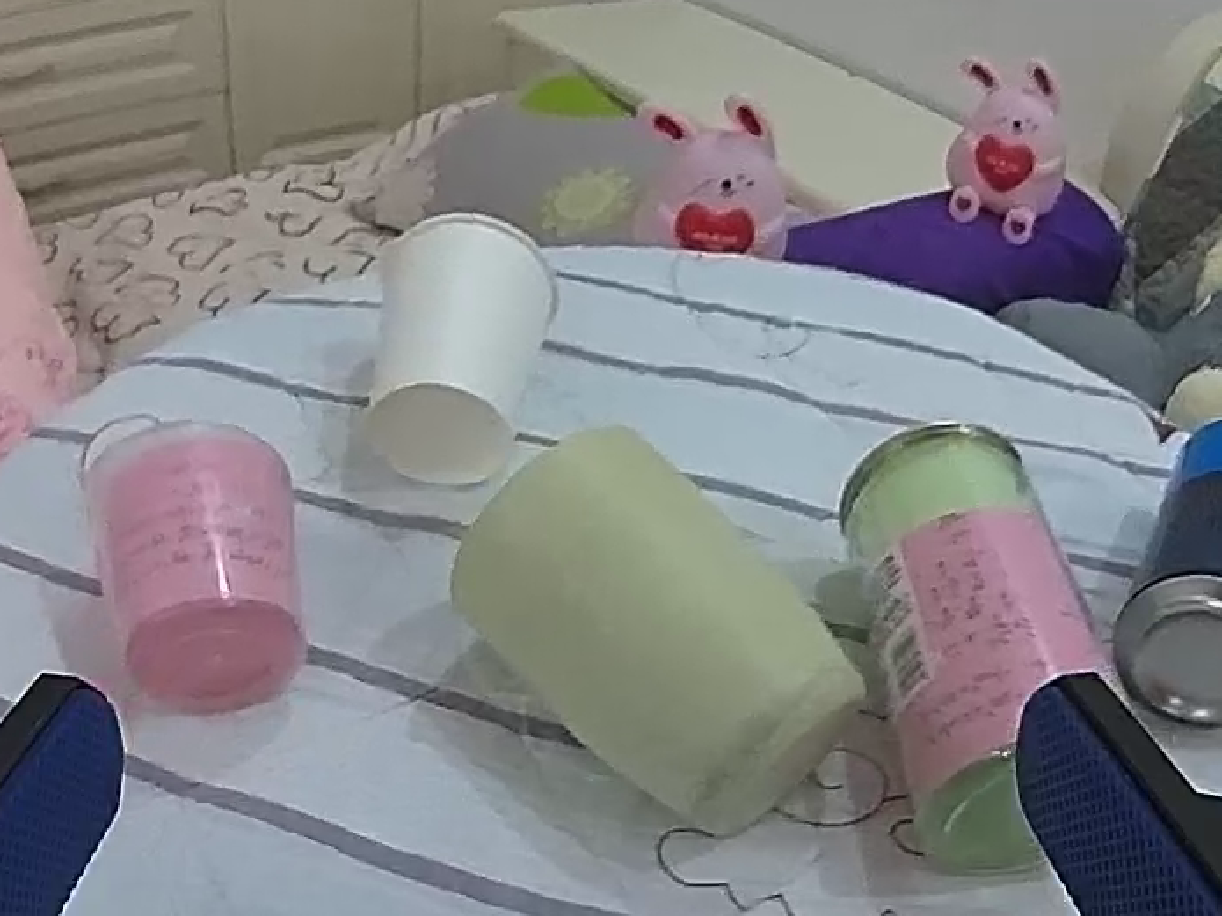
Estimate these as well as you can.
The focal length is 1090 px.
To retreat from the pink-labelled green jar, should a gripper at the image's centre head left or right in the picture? left
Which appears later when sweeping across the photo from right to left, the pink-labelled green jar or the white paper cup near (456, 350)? the white paper cup
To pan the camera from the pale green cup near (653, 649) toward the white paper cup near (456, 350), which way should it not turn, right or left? right
